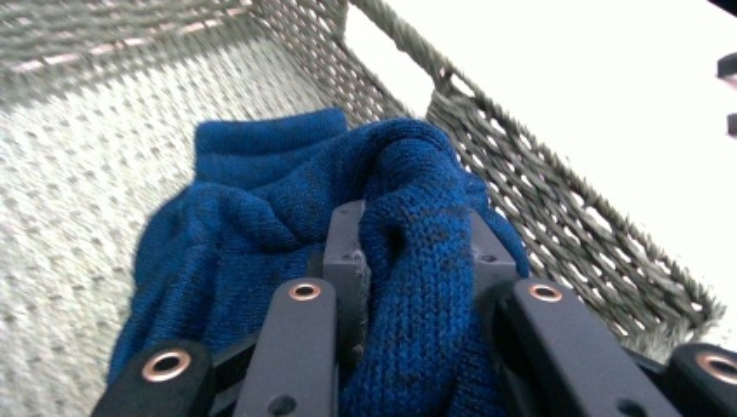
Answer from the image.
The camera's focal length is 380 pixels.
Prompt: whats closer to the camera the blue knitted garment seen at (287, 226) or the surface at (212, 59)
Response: The blue knitted garment seen at (287, 226)

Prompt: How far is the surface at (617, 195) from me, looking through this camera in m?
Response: Approx. 0.305 meters

